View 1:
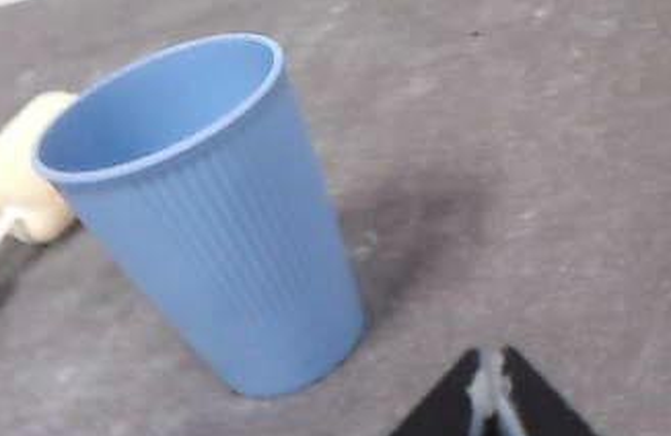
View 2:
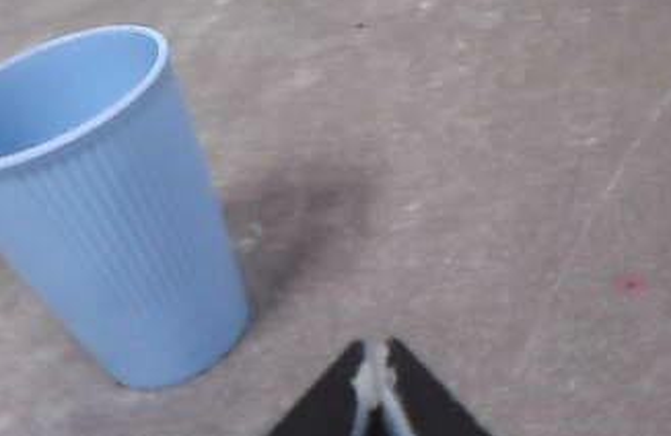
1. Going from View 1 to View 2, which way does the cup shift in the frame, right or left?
Left.
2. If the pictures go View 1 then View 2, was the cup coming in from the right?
Yes.
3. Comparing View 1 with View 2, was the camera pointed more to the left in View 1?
Yes.
